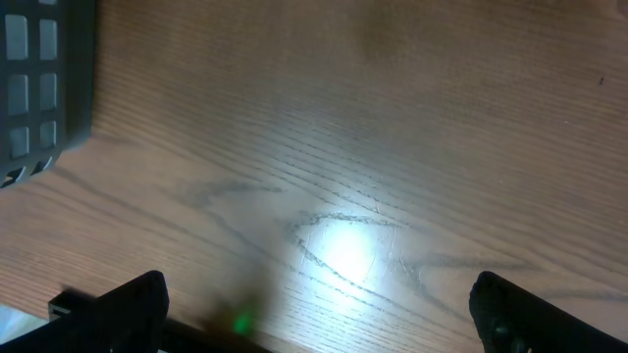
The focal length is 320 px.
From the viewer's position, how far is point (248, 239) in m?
0.306

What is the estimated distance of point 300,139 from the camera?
0.874ft

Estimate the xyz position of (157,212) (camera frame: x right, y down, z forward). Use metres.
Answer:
(-0.158, 0.035, 0.316)

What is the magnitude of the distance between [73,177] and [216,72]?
198 mm

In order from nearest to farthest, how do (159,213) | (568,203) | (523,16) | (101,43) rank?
(523,16), (568,203), (101,43), (159,213)

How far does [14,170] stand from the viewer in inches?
9.07

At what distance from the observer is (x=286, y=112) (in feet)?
0.859

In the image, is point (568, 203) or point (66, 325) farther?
point (568, 203)

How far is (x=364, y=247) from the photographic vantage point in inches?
11.23

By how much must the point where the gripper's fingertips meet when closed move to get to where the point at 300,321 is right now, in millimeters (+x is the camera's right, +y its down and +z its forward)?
(-15, 113, 228)

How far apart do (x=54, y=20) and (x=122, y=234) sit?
0.674 feet

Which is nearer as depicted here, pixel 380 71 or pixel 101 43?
pixel 380 71

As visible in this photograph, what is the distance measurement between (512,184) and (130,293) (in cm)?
26.0

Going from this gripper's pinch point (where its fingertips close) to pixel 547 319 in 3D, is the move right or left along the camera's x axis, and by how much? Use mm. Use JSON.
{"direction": "right", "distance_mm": 48}

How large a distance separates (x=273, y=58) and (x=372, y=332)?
269mm

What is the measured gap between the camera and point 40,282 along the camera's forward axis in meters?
0.380

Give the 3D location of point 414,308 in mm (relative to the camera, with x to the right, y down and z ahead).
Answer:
(91, 121, 294)

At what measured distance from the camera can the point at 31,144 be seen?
0.238 m

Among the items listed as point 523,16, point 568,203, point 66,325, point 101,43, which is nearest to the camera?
point 66,325

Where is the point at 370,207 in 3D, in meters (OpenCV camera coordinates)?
(0.047, 0.026, 0.273)

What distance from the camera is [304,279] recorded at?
1.009ft

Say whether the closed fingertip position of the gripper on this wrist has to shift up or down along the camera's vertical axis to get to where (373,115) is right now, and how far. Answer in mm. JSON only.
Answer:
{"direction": "up", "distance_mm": 82}

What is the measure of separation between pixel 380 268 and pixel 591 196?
17.1 centimetres

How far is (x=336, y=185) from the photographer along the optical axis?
273mm

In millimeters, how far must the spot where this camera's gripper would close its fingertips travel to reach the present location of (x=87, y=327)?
55

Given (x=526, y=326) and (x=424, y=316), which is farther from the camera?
(x=424, y=316)

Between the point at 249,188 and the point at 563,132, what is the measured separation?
0.251m
